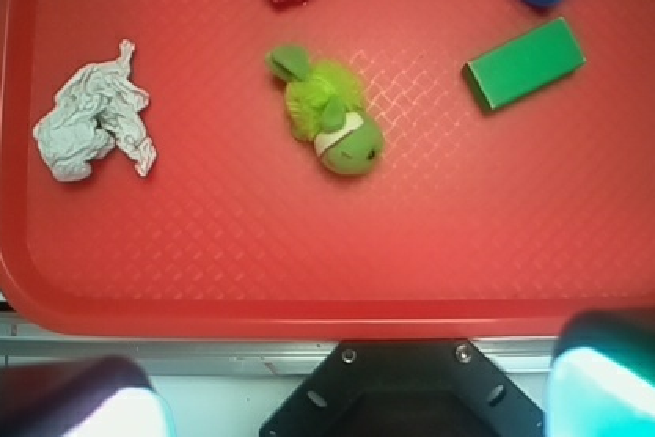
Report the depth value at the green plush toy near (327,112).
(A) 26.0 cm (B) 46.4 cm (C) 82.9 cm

(A)

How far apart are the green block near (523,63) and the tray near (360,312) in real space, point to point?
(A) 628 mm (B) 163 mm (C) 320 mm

(B)

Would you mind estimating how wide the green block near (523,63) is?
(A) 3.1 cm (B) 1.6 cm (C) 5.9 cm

(A)

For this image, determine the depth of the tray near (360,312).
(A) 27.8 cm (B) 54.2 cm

(A)

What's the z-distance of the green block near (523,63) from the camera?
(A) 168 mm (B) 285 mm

(B)

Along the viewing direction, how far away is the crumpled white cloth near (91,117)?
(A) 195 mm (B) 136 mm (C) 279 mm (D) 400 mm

(C)

